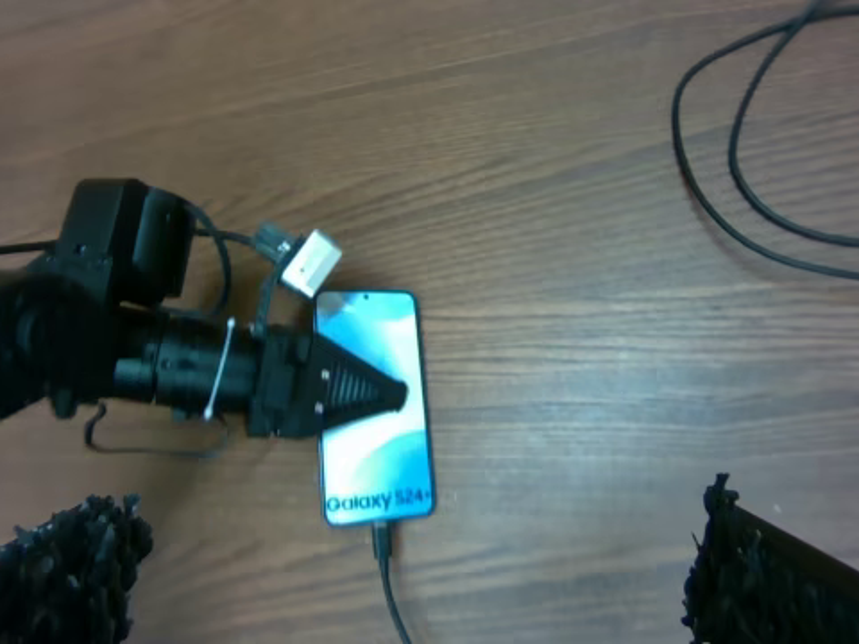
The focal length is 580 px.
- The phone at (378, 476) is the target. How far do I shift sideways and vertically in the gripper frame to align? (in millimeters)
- 31 mm left; 181 mm down
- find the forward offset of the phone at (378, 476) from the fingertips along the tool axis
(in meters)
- 0.232 m
